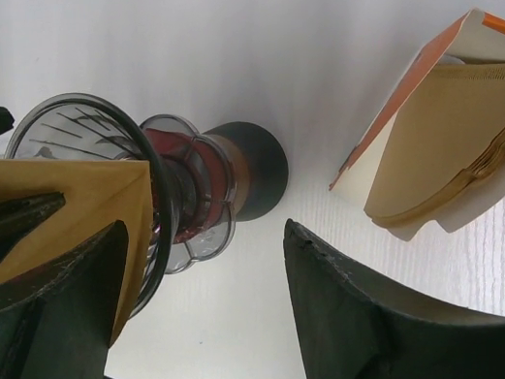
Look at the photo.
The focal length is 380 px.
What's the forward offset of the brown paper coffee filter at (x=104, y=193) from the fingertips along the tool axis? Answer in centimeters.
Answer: 0.5 centimeters
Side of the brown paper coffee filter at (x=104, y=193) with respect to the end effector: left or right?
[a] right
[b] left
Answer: b
